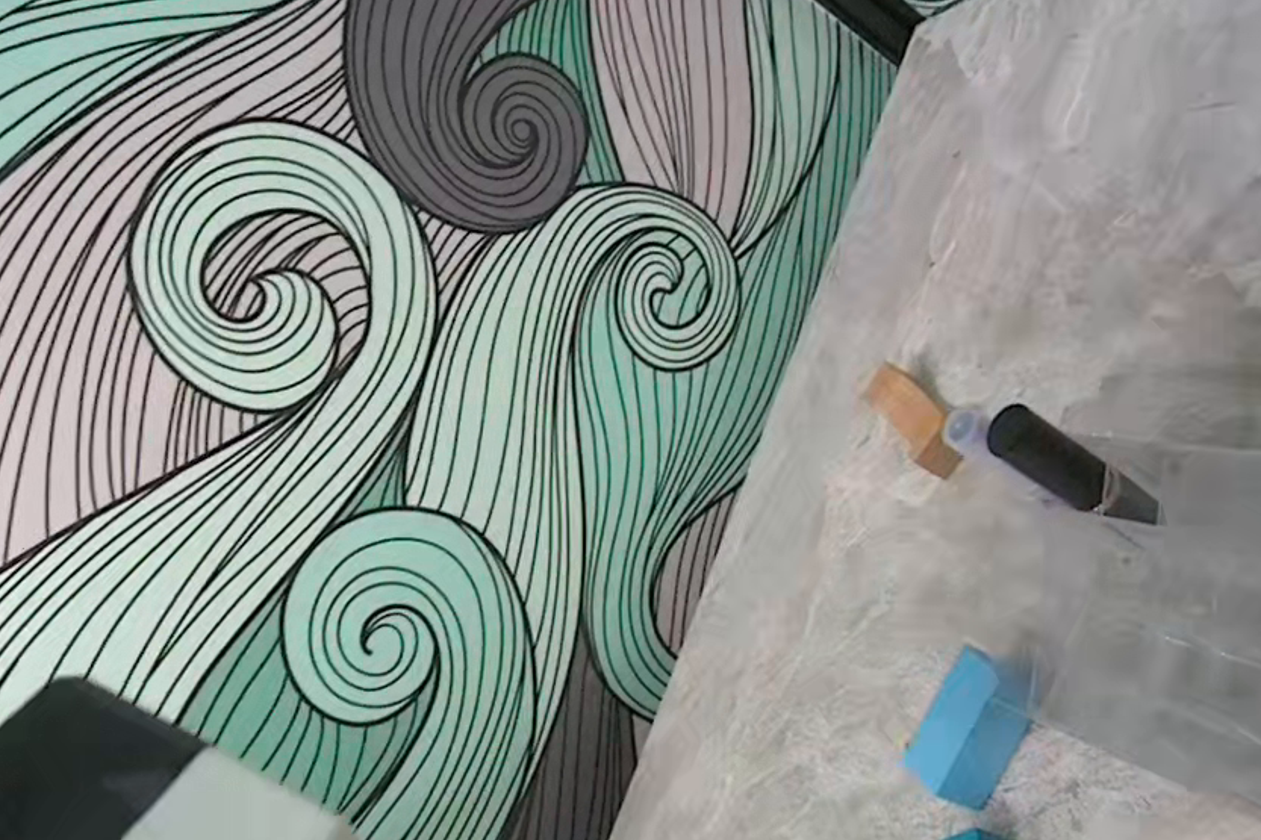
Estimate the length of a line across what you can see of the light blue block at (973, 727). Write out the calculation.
Physical span ≈ 5.7 cm
Edge pixels: (937, 795), (1005, 669)
Span in the image = √((1005 - 937)² + (795 - 669)²) = 143 px
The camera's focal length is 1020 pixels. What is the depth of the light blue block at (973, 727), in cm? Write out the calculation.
Depth = focal length × physical span / span in the image = 1020 × 5.7 / 143 = 40.7 cm
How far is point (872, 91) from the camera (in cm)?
76.7
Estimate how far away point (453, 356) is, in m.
0.650
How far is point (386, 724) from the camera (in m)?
0.639
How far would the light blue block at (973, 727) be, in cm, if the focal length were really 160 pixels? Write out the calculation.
Depth = focal length × physical span / span in the image = 160 × 5.7 / 143 = 6.4 cm
